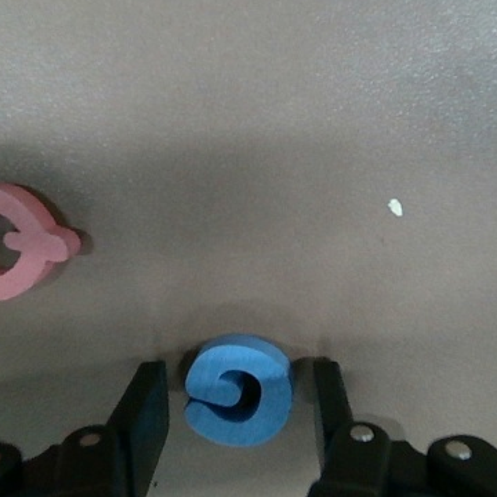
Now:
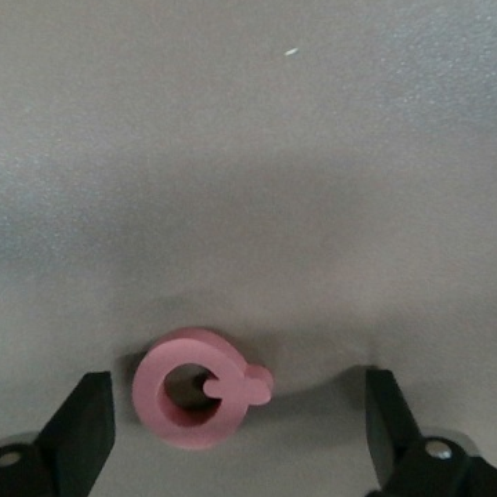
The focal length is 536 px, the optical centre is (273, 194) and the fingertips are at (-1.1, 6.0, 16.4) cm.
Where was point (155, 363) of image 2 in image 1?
out of view
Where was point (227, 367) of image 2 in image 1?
[28, 220]
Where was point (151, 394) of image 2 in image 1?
out of view
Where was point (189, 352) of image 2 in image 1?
out of view
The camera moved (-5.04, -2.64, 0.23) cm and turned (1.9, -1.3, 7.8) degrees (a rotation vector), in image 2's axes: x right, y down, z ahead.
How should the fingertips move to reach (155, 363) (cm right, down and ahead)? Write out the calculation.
In image 1: out of view, so can't triangulate
Depth ~ 14.9 cm
Right of the camera = (x - centre x) * depth / focal length = (155 - 273) * 14.9 / 536 = -3.3 cm
Down from the camera = (y - centre y) * depth / focal length = (363 - 194) * 14.9 / 536 = 4.7 cm
From the fingertips = (right, down, depth) - fingertips = (-3.3, 4.7, 14.9) - (-1.1, 6.0, 16.4) = (-2.2, -1.3, -1.5) cm
Between the fingers? maybe
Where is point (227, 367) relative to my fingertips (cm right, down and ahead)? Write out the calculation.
In image 1: (28, 220)
Lens distortion: small
Corrected for the turn = (28, 220) rotated by (-1.9, 1.3, -7.8) degrees = (49, 269)
Disparity in x = 49 - 227 = -178 px
Pixels from centre = 49 - 273 = -224 px
Depth = (focal length * move right - pixels from centre * move ahead) / disparity = (536 * (-5.04) - (-224) * 0.23) / (-178) = (-2701.44 - (-51.52)) / (-178) = -2649.92 / (-178) = 14.9 cm
Right of the camera = (x - centre x) * depth / focal length = (227 - 273) * 14.9 / 536 = -1.3 cm
Down from the camera = (y - centre y) * depth / focal length = (367 - 194) * 14.9 / 536 = 4.8 cm
From the fingertips = (right, down, depth) - fingertips = (-1.3, 4.8, 14.9) - (-1.1, 6.0, 16.4) = (-0.2, -1.2, -1.5) cm
Between the fingers? maybe
